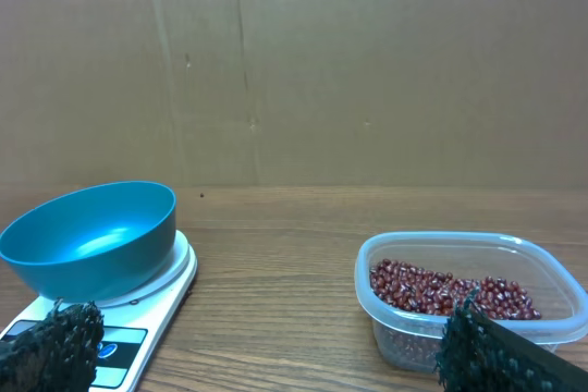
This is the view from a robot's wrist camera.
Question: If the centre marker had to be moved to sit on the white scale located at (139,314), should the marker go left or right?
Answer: left

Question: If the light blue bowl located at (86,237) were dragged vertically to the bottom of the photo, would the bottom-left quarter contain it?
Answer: yes

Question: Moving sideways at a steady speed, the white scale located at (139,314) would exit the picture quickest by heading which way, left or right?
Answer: left

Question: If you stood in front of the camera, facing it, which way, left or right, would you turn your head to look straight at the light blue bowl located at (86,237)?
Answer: right

